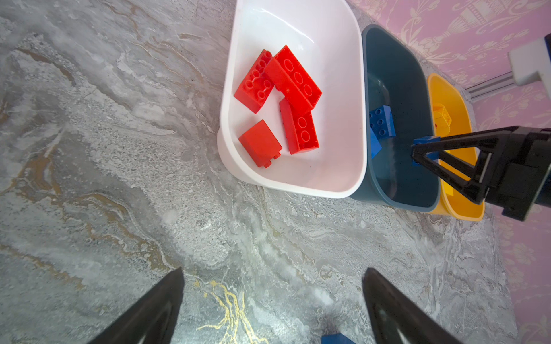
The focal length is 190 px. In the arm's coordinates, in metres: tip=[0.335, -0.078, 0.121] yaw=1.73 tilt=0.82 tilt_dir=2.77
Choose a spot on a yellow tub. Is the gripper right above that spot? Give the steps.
Yellow tub: at (448, 207)
Going straight down, the gripper lands at: (217, 248)
Offset right in the picture ≈ 0.324 m
Offset up in the picture ≈ 0.038 m
Picture right, in the arm's axes = (cos(yaw), sin(yaw)) = (cos(1.73), sin(1.73)) = (-0.159, 0.987)
Picture up, in the arm's axes = (-sin(yaw), cos(yaw)) = (-0.987, -0.159)
Move = offset right · picture right + offset up · picture up = 0.324 · (-0.159, 0.987) + 0.038 · (-0.987, -0.159) = (-0.089, 0.314) m
Target = tip + move = (0.335, -0.078) + (-0.089, 0.314) = (0.246, 0.236) m
Length of the move = √((-0.089)² + 0.314²) = 0.326 m
Lined up (within 0.02 m)? 0.326 ≥ 0.02, so no
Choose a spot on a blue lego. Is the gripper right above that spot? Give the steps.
Blue lego: at (381, 123)
Going straight down, the gripper lands at: (217, 248)
Offset right in the picture ≈ 0.243 m
Offset up in the picture ≈ 0.162 m
Picture right, in the arm's axes = (cos(yaw), sin(yaw)) = (cos(1.73), sin(1.73)) = (-0.159, 0.987)
Picture up, in the arm's axes = (-sin(yaw), cos(yaw)) = (-0.987, -0.159)
Move = offset right · picture right + offset up · picture up = 0.243 · (-0.159, 0.987) + 0.162 · (-0.987, -0.159) = (-0.199, 0.214) m
Target = tip + move = (0.335, -0.078) + (-0.199, 0.214) = (0.136, 0.136) m
Length of the move = √((-0.199)² + 0.214²) = 0.292 m
Lined up (within 0.02 m)? 0.292 ≥ 0.02, so no
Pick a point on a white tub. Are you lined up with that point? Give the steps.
White tub: at (312, 25)
Going straight down, the gripper lands at: (217, 248)
Offset right in the picture ≈ 0.112 m
Offset up in the picture ≈ 0.275 m
Picture right, in the arm's axes = (cos(yaw), sin(yaw)) = (cos(1.73), sin(1.73)) = (-0.159, 0.987)
Picture up, in the arm's axes = (-sin(yaw), cos(yaw)) = (-0.987, -0.159)
Move = offset right · picture right + offset up · picture up = 0.112 · (-0.159, 0.987) + 0.275 · (-0.987, -0.159) = (-0.289, 0.067) m
Target = tip + move = (0.335, -0.078) + (-0.289, 0.067) = (0.046, -0.011) m
Length of the move = √((-0.289)² + 0.067²) = 0.297 m
Lined up (within 0.02 m)? 0.297 ≥ 0.02, so no
